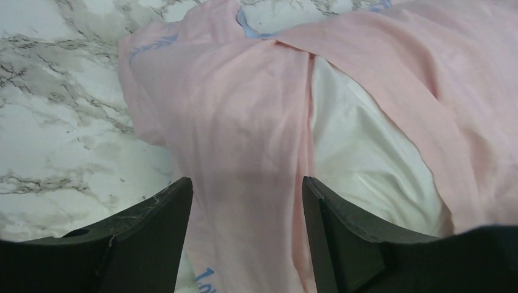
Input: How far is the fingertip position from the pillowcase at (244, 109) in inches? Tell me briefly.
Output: Distance from the fingertips to the pillowcase at (244, 109): 2.2 in.
